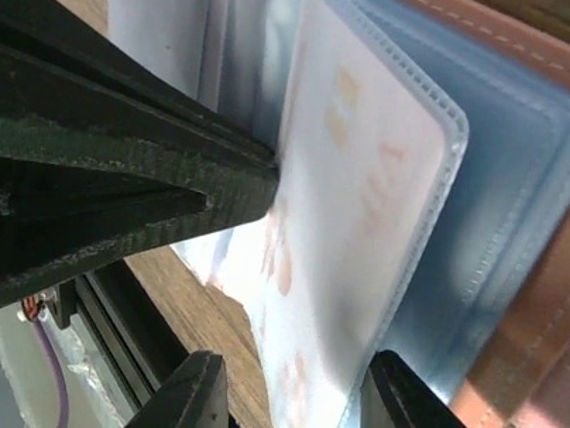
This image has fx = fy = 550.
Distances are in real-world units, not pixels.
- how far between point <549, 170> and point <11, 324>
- 64.0 centimetres
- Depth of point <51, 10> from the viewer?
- 10.7 centimetres
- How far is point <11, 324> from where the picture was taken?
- 60.5 centimetres
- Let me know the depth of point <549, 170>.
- 7.5 centimetres
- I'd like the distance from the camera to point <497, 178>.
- 8.1 centimetres
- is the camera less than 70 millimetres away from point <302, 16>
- No
